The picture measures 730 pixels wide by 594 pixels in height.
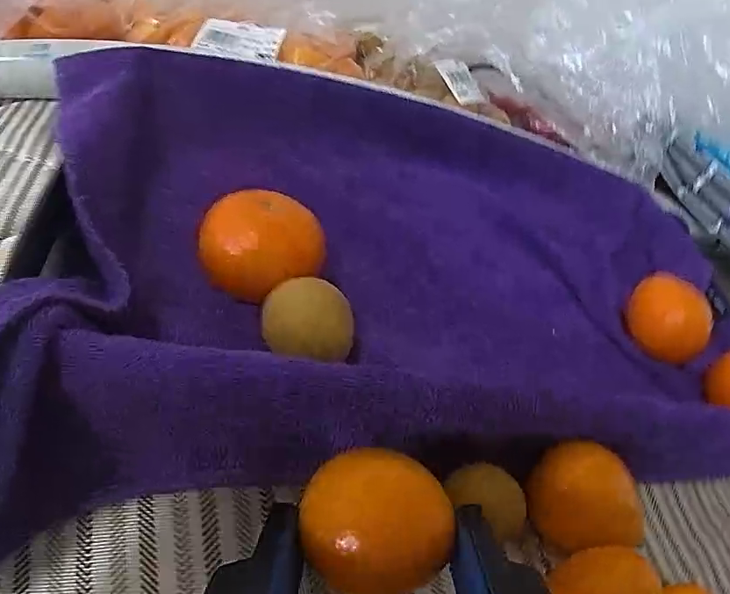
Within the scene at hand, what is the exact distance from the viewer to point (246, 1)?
335 mm

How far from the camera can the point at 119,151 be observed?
0.601ft

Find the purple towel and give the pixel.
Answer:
(455, 229)

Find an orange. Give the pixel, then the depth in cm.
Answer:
(376,524), 10.0 cm

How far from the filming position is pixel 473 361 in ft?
0.62

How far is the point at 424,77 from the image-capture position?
0.35m

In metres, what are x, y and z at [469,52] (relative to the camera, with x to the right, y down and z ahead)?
(0.073, -0.179, 0.358)

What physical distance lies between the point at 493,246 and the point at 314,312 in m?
0.13

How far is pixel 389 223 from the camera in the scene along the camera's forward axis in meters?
0.24

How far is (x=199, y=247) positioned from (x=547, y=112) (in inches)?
11.43

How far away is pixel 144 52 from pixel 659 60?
1.123 feet

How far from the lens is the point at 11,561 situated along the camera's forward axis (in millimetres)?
94

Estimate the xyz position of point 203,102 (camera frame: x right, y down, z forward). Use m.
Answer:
(-0.078, -0.097, 0.245)

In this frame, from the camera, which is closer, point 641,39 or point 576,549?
point 576,549

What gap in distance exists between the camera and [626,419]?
14.7 cm

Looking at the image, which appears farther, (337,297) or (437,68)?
(437,68)

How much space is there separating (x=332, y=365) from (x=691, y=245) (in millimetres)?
279

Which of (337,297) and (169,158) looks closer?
(337,297)

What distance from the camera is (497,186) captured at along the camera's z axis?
30.2 centimetres
